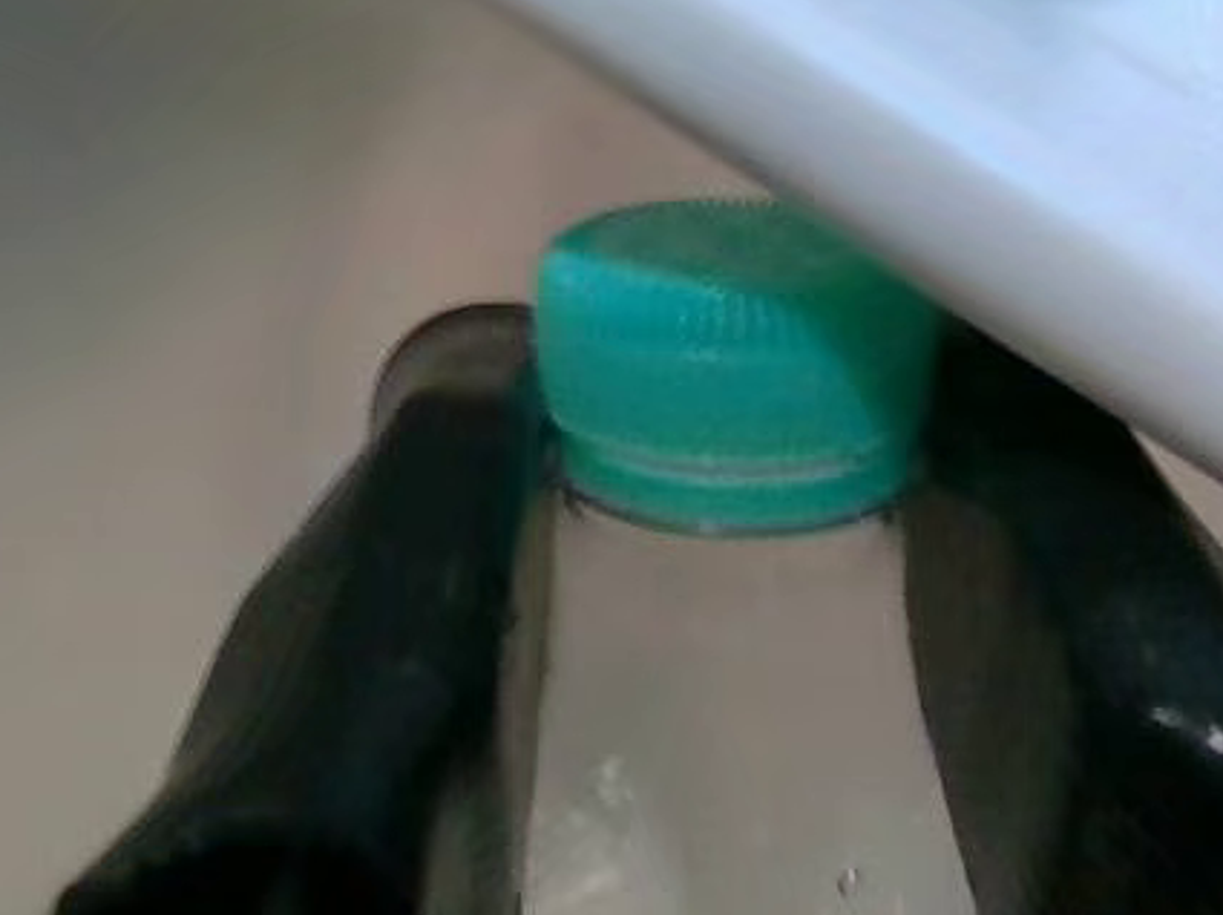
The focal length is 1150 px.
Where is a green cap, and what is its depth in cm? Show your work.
Location: (732, 358)
Edge pixels: (536, 365), (930, 365)
Apparent size = 930 - 536 = 394 px
Actual size ≈ 2.6 cm
Distance = focal length · actual size / apparent size = 1150 · 2.6 / 394 = 7.6 cm
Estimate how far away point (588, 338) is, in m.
0.07
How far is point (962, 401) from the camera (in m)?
0.07
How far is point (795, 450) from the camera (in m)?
0.07
